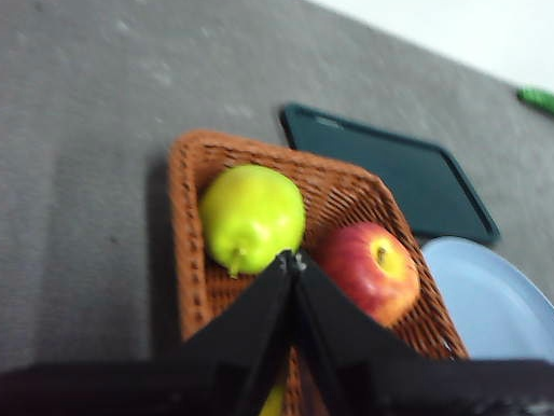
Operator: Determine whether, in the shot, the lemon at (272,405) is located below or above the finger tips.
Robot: Below
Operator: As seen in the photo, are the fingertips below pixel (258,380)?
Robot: Nope
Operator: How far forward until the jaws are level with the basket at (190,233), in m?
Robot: About 0.134 m
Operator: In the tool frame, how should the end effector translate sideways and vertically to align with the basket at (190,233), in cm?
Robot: 5.8 cm left / 6.1 cm down
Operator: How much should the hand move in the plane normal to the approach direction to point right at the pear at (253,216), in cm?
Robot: 2.3 cm left / 5.9 cm down
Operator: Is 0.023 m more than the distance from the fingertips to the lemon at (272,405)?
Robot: Nope
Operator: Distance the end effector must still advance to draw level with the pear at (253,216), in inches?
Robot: About 6.0 in
